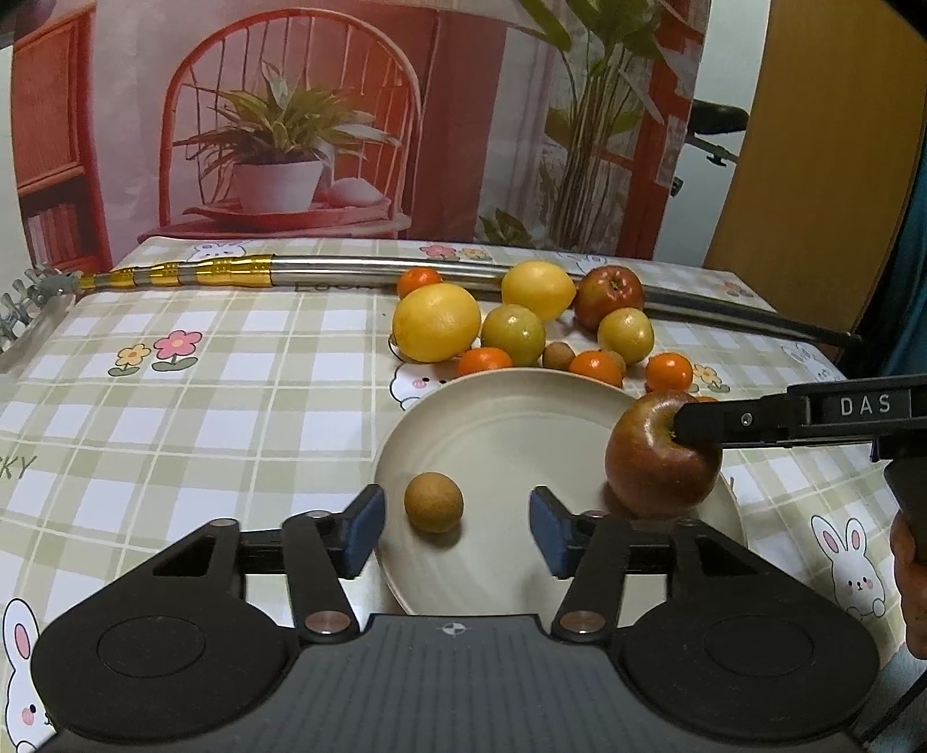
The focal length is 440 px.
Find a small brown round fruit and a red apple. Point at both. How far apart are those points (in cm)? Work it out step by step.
Small brown round fruit: pixel (433, 501), depth ≈ 18.6 cm
Red apple: pixel (661, 464), depth ≈ 18.5 cm
Difference in the image plane ≈ 10.5 cm
Depth difference = 18.6 - 18.5 = 0.1 cm
Total distance = sqrt(difference in the image plane^2 + depth difference^2) = sqrt(10.5^2 + 0.1^2) = 10.5 cm
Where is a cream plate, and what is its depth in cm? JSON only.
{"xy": [493, 423], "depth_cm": 26.1}
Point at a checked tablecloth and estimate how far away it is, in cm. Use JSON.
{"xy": [174, 429], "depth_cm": 23.7}
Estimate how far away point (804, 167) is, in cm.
48.1
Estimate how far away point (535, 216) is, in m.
0.753
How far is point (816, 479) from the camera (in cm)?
26.8
